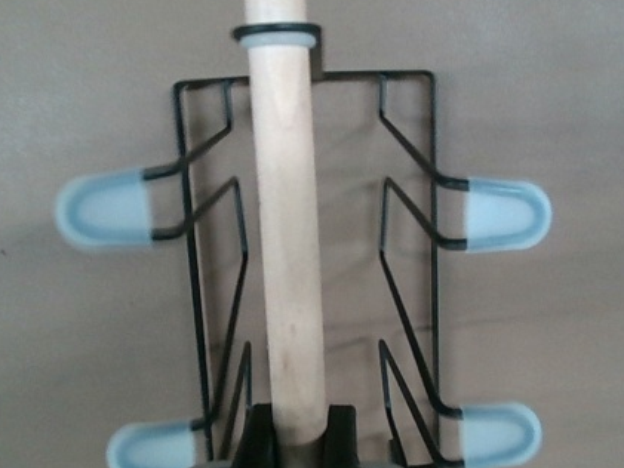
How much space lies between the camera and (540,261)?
310mm

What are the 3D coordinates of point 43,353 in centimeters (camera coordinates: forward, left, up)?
(33.2, 15.1, -6.7)

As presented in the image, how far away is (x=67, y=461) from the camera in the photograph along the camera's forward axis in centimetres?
34.5

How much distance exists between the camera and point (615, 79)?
0.949ft

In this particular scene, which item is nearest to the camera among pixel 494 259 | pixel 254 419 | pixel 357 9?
pixel 254 419

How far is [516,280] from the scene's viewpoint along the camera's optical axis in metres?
0.31

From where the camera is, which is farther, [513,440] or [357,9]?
[357,9]

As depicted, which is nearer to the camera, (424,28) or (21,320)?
(424,28)

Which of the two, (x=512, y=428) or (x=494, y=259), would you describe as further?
(x=494, y=259)

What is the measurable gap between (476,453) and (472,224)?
0.216 feet

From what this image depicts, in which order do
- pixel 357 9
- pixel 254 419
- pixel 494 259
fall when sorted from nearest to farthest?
pixel 254 419
pixel 357 9
pixel 494 259

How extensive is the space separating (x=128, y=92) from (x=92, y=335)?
5.36 inches

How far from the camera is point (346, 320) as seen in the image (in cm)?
32.1

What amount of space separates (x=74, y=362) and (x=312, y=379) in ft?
0.78

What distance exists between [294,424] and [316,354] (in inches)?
0.72

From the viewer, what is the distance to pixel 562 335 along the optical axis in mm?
318

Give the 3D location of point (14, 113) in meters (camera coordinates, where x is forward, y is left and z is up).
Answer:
(0.306, 0.156, 0.064)

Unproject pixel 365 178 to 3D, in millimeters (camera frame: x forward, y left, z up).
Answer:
(305, -29, 30)

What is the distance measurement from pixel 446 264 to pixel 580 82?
11.8 centimetres

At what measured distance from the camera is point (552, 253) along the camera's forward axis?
30.9 centimetres

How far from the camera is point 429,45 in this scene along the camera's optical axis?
0.952 feet

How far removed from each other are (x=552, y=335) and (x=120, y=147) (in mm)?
258

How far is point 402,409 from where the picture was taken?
1.082ft
